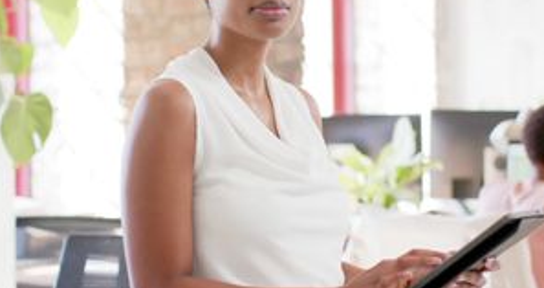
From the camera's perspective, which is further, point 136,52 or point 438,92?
point 438,92

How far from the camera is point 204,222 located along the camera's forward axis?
7.26 feet

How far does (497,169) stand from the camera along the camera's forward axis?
6.59 meters

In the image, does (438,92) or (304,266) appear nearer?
(304,266)

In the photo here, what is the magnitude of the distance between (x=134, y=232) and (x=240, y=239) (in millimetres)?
133

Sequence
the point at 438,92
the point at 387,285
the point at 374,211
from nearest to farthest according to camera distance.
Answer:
the point at 387,285 < the point at 374,211 < the point at 438,92

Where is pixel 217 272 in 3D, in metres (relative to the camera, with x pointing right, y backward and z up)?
(-0.07, -2.22, -0.16)

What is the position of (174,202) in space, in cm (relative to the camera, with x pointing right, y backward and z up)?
(-11, -217, -7)

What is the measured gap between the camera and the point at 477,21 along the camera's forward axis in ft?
30.5

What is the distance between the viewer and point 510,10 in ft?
30.8

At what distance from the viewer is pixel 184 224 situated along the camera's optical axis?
2179 millimetres

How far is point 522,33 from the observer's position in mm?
9450

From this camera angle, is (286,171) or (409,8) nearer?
(286,171)

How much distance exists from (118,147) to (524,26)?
307 centimetres

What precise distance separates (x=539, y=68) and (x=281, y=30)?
291 inches

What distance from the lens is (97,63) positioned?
7.19 metres

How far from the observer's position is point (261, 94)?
93.6 inches

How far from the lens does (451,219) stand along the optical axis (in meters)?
4.21

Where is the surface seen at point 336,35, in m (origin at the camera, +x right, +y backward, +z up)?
(0.33, -9.52, 0.56)

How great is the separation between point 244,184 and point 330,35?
23.9ft

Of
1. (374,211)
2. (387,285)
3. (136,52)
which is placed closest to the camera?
(387,285)

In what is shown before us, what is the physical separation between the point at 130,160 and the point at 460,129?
4.56 metres

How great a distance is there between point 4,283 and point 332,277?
2862 mm
